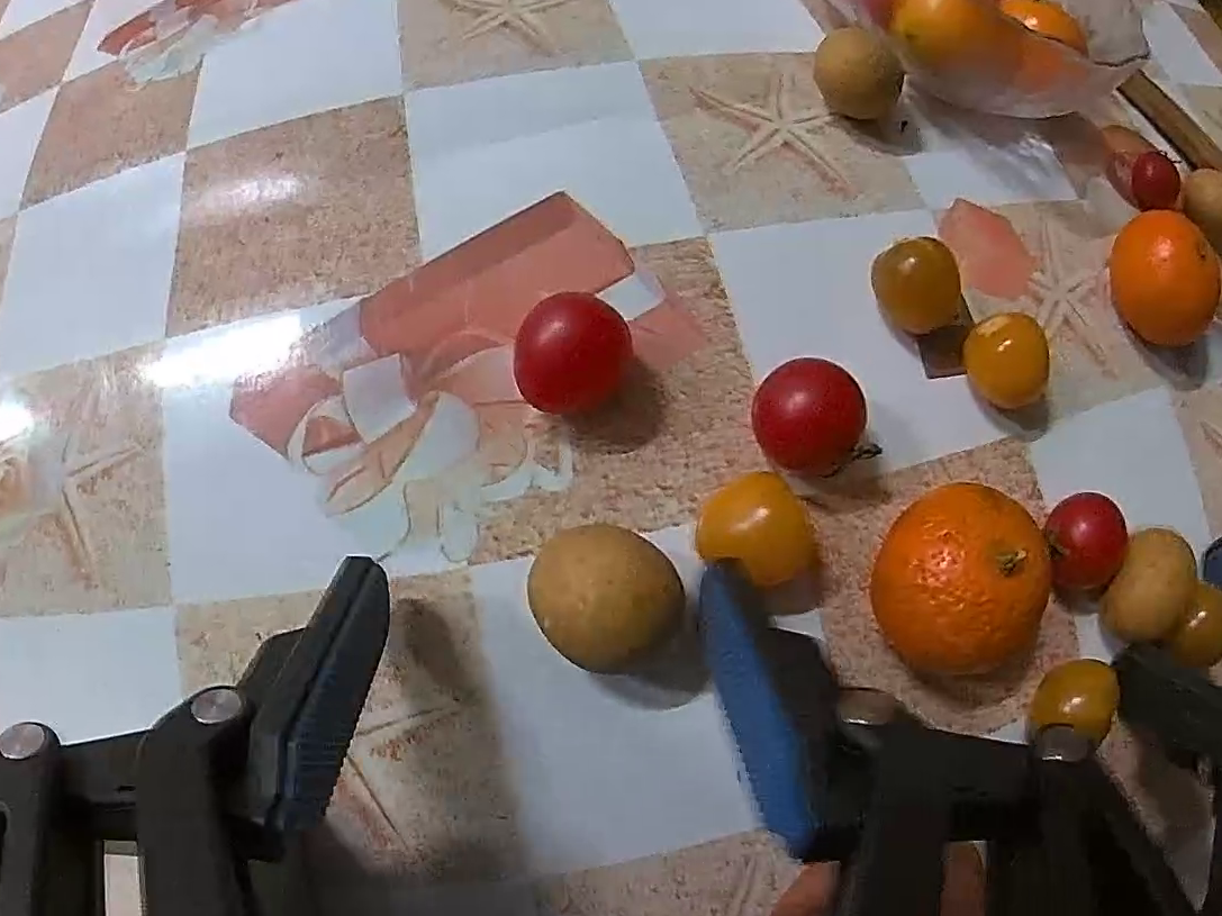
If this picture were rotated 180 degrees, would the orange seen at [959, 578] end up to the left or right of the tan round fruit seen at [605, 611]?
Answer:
left
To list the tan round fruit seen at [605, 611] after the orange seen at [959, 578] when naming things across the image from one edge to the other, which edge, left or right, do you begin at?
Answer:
right
